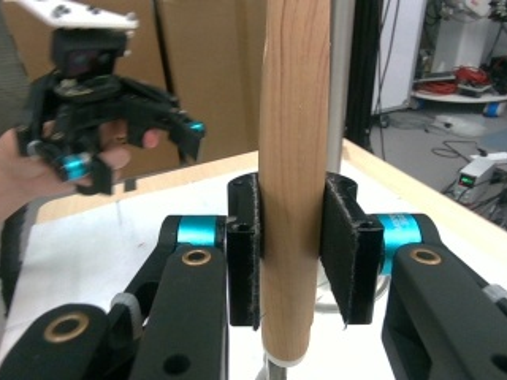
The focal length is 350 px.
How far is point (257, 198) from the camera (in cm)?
9.0
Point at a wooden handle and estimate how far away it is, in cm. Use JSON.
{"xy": [297, 60], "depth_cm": 7.9}
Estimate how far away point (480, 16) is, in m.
2.279
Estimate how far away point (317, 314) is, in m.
0.336
